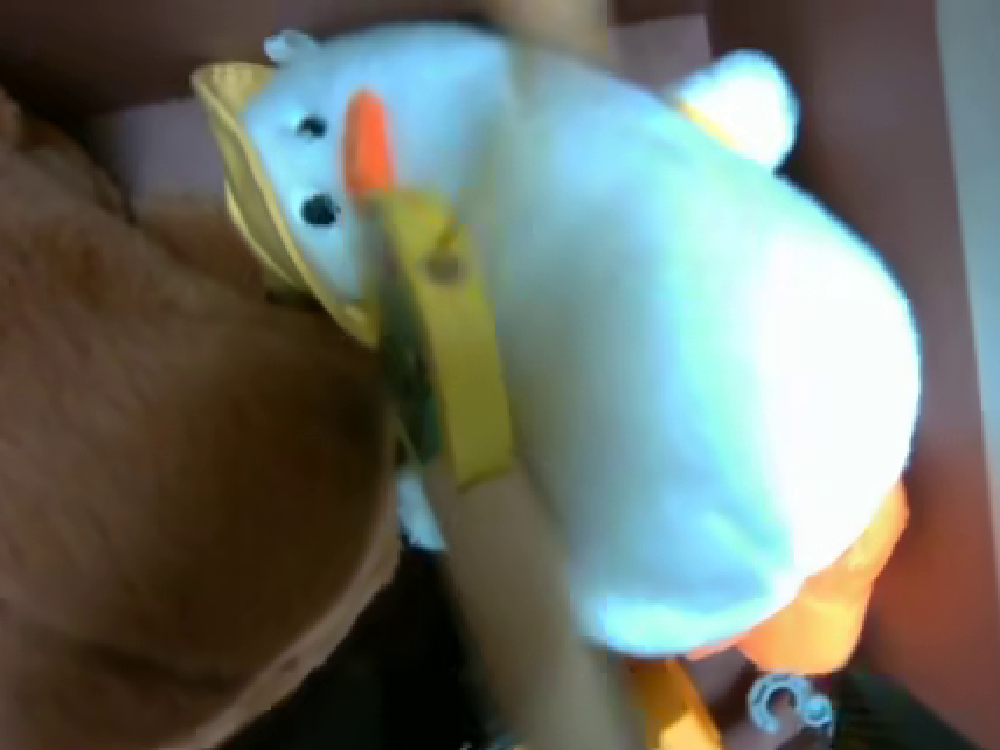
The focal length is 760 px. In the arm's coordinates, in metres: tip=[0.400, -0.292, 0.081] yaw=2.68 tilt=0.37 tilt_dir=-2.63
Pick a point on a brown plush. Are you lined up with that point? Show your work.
Brown plush: pixel (127, 526)
Where the gripper would land: (581, 639)
Gap right in the image ~ -0.055 m
Gap up in the image ~ 0.022 m
Image right, in the arm's axes = (cos(yaw), sin(yaw)) = (cos(2.68), sin(2.68)) = (-0.895, 0.445)
Image up, in the arm's axes = (-sin(yaw), cos(yaw)) = (-0.445, -0.895)
Move = gap right * image right + gap up * image up = -0.055 * (-0.895, 0.445) + 0.022 * (-0.445, -0.895) = (0.039, -0.044) m
Target = tip + move = (0.400, -0.292) + (0.039, -0.044) = (0.439, -0.336) m
Length of the move = sqrt(0.039**2 + (-0.044)**2) = 0.059 m
Lined up (within 0.02 m)? 0.059 >= 0.02, so no
